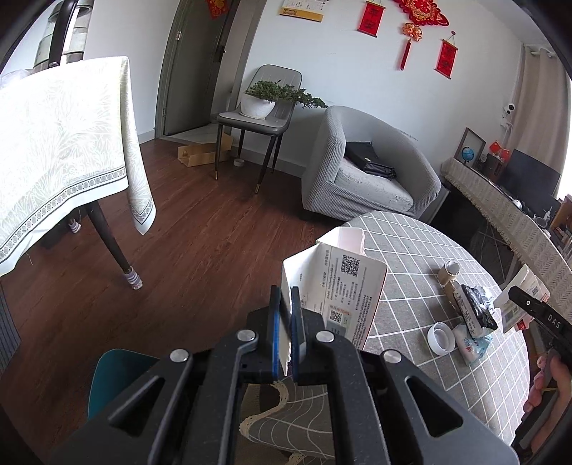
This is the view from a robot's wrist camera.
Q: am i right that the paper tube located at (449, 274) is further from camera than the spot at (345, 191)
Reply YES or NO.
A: NO
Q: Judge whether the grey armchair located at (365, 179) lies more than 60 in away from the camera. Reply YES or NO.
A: NO
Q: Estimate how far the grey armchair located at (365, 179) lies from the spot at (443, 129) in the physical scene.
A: 98.2 cm
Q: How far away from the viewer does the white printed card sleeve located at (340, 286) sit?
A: 12.7 cm
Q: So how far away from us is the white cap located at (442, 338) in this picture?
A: 18.3 cm
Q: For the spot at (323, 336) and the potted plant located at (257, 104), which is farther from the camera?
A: the potted plant located at (257, 104)
